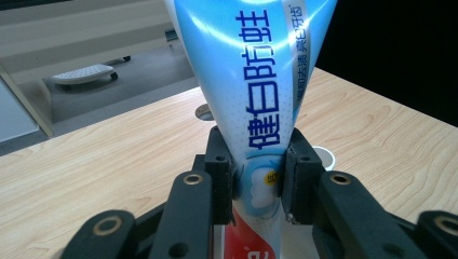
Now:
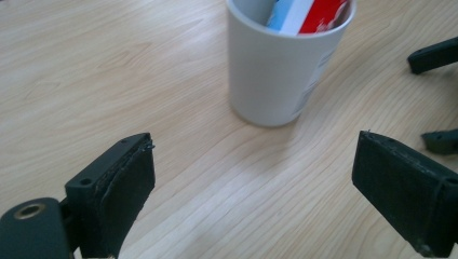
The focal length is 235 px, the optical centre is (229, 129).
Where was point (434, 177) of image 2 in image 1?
on the gripper
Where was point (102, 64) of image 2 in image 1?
hidden
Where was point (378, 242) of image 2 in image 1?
out of view
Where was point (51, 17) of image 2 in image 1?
[71, 162]
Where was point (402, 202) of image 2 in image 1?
on the gripper
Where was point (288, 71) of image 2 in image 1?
out of view
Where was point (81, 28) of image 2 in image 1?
[92, 175]
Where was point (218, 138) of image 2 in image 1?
out of view
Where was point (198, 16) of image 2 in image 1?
hidden
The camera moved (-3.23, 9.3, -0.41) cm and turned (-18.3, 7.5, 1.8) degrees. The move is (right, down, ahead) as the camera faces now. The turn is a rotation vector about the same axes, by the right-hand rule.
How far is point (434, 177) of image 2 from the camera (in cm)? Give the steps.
Same point in image 1: it moves with the camera, so can't triangulate
Estimated depth: about 6.2 cm
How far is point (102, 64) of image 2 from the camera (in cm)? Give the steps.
Same point in image 1: hidden, so can't triangulate
Estimated depth: about 24.3 cm
